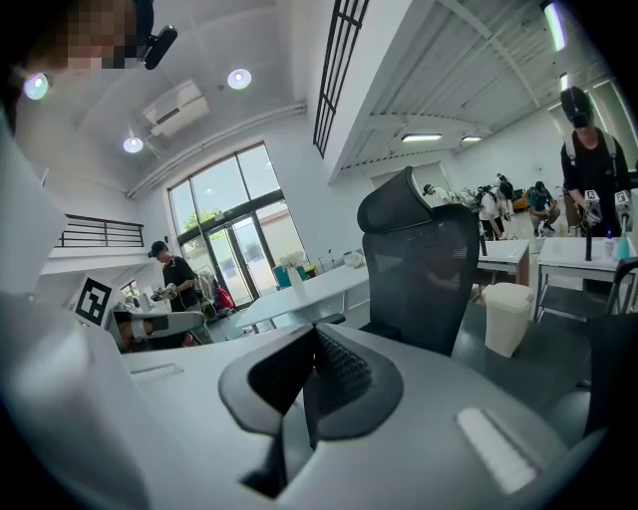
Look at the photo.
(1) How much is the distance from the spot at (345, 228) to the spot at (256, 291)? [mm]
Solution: 3006 mm.
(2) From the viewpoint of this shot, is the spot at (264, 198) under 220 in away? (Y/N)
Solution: Y.
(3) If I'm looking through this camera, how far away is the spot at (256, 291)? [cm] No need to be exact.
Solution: 404 cm.
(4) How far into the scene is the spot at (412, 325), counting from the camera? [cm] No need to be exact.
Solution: 42 cm.
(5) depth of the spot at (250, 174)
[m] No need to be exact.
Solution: 3.94 m.
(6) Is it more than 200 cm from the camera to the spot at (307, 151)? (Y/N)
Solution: Y.
